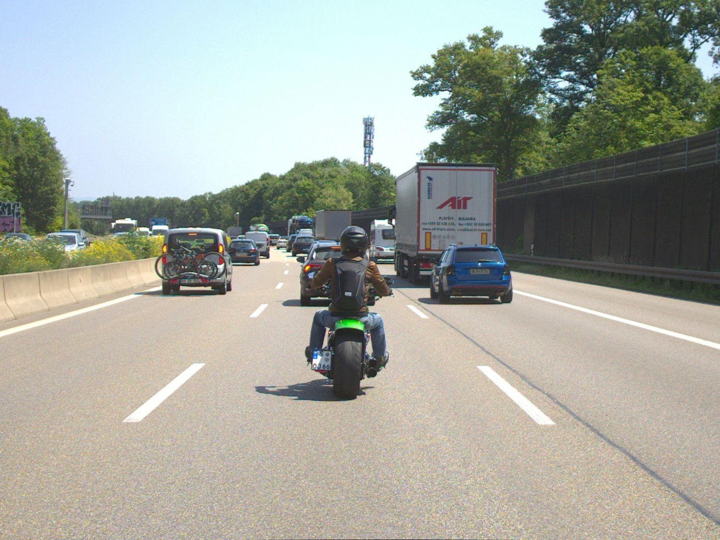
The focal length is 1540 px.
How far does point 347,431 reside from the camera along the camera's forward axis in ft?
40.3

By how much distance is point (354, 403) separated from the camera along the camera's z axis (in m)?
14.0

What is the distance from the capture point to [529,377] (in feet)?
56.8

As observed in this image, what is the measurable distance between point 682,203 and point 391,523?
45.9m

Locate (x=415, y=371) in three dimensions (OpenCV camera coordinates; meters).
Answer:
(0.65, 1.18, 18.11)

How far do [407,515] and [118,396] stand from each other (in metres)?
6.81

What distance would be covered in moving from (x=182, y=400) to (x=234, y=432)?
2.47 m

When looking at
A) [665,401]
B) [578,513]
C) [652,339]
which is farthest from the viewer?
[652,339]

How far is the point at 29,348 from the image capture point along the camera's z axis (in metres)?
21.1

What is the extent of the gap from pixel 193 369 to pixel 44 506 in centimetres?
916

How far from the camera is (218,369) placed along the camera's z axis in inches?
712

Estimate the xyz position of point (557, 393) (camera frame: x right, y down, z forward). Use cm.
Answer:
(200, 124, 1559)

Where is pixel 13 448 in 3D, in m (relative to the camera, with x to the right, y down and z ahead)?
(-2.51, 1.28, 11.20)

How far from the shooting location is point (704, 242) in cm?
4947

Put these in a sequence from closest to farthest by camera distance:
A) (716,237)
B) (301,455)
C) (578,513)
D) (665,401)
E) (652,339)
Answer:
(578,513)
(301,455)
(665,401)
(652,339)
(716,237)

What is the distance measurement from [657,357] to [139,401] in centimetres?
809

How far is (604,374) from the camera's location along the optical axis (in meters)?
17.9

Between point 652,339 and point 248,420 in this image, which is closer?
point 248,420

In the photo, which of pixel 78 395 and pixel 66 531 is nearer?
pixel 66 531

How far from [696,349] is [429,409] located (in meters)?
8.82

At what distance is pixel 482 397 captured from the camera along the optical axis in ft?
49.1

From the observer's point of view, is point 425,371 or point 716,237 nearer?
point 425,371

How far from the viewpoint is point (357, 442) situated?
460 inches
